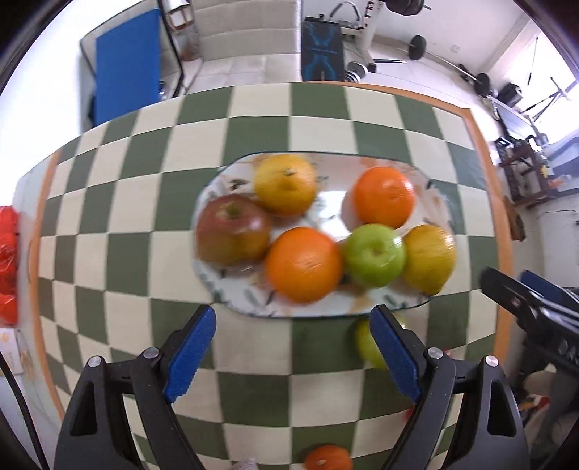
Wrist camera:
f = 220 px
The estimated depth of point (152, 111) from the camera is 24 centimetres.
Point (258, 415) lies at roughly 19 centimetres from the camera.
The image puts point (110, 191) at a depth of 22 centimetres.
